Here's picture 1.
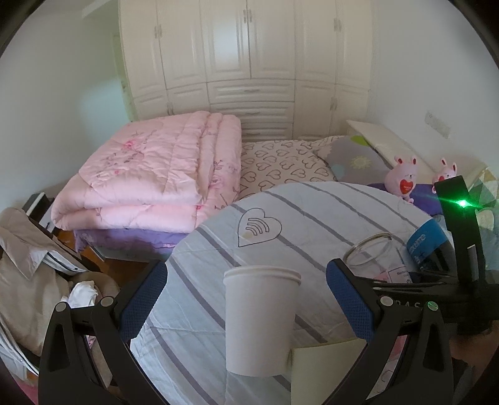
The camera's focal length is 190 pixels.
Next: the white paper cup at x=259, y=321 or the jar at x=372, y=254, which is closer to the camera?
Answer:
white paper cup
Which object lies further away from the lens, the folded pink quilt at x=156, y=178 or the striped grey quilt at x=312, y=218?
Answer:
folded pink quilt
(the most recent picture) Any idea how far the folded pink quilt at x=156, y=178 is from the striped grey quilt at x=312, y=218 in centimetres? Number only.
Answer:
59.7
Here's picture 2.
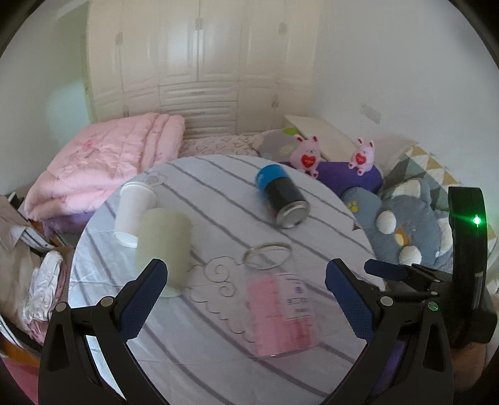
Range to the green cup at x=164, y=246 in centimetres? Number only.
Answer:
21.2
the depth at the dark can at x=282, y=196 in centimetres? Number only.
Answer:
30.0
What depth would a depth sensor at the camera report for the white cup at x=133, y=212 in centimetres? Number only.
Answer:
25.5
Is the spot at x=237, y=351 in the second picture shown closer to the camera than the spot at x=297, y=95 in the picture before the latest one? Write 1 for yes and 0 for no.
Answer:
1
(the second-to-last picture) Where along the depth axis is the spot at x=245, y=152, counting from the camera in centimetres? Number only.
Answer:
128.2
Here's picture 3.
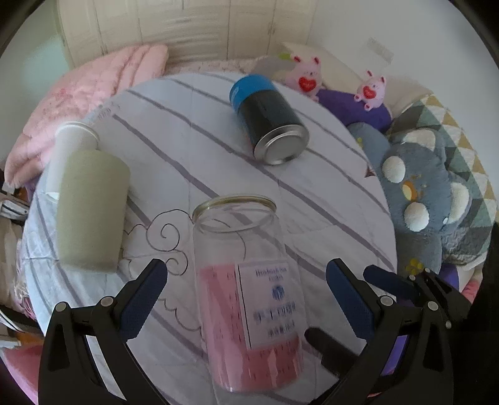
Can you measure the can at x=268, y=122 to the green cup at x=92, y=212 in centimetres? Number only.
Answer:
17.7
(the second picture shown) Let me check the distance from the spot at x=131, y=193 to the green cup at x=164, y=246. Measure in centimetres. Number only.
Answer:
12.4
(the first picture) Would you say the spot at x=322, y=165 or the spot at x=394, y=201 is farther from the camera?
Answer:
spot at x=322, y=165
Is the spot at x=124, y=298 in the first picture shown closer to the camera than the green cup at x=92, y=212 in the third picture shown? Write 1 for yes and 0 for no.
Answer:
1
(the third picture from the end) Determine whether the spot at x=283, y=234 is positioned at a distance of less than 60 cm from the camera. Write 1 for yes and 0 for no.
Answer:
1
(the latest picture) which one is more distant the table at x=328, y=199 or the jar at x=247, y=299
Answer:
table
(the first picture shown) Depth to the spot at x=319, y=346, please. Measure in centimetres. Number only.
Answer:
10.0
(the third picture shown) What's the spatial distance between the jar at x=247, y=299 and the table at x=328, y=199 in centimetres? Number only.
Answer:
15.1
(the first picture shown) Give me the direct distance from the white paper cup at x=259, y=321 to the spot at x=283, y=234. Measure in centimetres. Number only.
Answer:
13.9
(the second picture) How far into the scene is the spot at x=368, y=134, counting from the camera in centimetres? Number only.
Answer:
108.0
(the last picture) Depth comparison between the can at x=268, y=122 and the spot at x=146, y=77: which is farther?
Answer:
spot at x=146, y=77
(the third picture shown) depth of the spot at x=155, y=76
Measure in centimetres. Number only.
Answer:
75.0
